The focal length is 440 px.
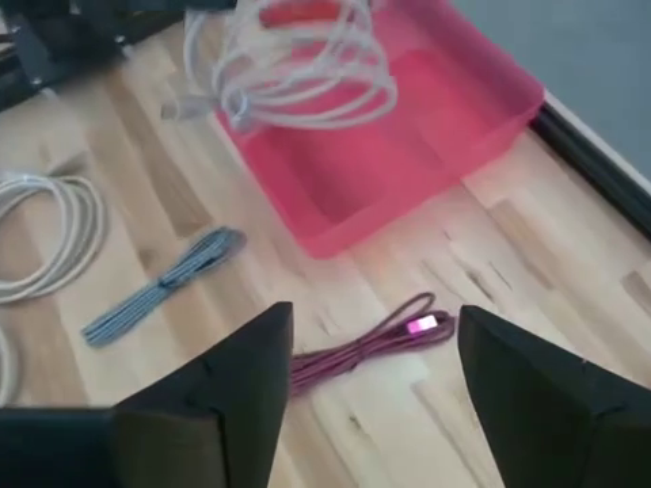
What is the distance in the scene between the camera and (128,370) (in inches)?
15.54

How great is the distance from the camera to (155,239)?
17.55 inches

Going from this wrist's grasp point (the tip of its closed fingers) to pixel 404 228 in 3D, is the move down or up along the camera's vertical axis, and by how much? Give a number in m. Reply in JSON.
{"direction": "up", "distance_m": 0.034}

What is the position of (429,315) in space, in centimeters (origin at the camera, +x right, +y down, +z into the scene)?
(8.9, 6.1, 37.7)

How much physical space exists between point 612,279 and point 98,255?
1.579 ft

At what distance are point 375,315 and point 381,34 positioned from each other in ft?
1.015

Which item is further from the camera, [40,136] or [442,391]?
[40,136]

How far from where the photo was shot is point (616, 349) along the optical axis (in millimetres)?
350

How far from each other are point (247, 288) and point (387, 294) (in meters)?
0.129

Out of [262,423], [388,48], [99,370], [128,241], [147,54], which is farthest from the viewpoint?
[147,54]

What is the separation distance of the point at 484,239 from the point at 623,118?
141.5 centimetres

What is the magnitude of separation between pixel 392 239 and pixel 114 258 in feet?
0.903

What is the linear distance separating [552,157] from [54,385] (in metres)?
0.511

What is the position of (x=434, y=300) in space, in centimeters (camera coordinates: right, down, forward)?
(9.6, 4.9, 38.5)

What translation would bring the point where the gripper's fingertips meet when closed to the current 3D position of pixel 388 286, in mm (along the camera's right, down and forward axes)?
(44, 19, 287)

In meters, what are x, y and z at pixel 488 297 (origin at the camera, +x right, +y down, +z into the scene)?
(0.142, 0.047, 0.380)

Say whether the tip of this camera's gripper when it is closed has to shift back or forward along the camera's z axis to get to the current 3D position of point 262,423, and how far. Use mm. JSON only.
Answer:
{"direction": "back", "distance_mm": 29}

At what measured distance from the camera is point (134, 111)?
520 millimetres

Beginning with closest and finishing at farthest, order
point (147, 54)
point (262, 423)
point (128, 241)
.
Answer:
1. point (262, 423)
2. point (128, 241)
3. point (147, 54)

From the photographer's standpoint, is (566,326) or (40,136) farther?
(40,136)

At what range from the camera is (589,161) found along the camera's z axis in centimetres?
40.7

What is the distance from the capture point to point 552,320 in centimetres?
36.5

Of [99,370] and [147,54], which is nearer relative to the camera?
[99,370]

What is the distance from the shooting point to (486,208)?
0.413 m

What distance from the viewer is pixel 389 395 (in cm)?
35.9

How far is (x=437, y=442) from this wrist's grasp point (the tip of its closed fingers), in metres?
0.278

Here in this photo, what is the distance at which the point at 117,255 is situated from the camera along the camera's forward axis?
0.444 metres
